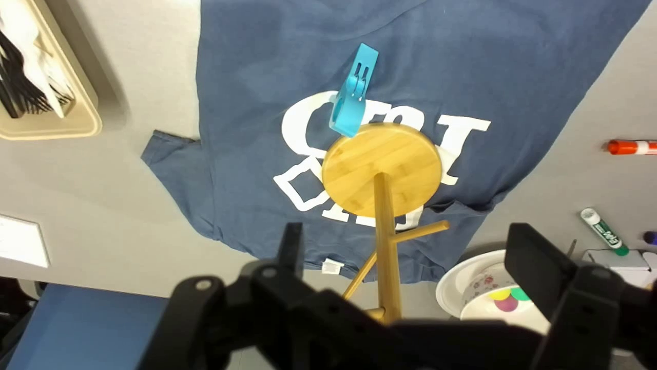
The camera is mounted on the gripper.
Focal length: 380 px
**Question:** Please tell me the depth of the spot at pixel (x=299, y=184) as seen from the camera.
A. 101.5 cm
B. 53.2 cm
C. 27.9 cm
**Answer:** B

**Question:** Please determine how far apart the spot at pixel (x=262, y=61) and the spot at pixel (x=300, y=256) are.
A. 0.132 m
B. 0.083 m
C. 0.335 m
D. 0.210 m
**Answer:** C

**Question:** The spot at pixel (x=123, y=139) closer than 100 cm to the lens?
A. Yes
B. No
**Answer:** A

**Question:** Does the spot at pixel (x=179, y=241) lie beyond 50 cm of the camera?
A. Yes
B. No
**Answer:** A

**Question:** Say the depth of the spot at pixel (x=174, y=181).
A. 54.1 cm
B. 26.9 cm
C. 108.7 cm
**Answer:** A

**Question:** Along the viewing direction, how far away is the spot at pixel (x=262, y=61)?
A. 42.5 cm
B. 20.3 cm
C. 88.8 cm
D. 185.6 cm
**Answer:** A

